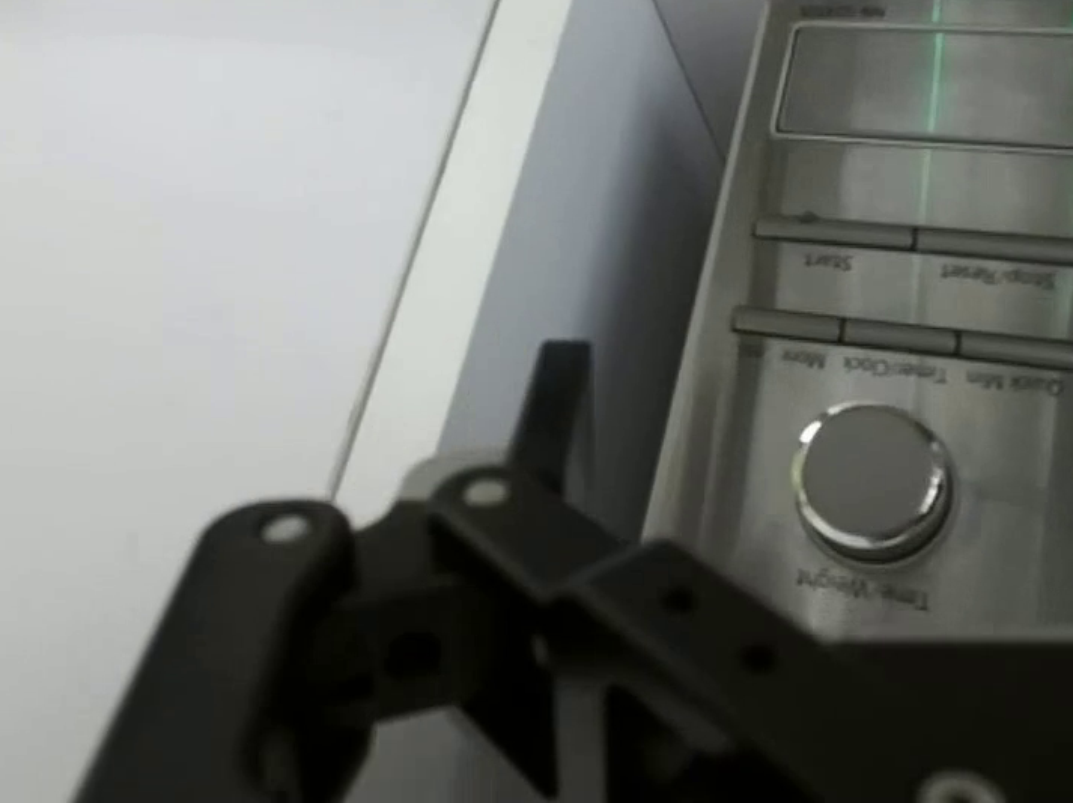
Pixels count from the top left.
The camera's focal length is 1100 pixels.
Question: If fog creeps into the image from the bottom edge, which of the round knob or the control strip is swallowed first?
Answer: The round knob.

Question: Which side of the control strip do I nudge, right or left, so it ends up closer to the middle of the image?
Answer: Right.

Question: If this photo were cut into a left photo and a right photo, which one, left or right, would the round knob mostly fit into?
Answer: Right.

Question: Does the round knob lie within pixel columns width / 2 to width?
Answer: Yes.

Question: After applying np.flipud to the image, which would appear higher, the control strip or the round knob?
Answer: The round knob.

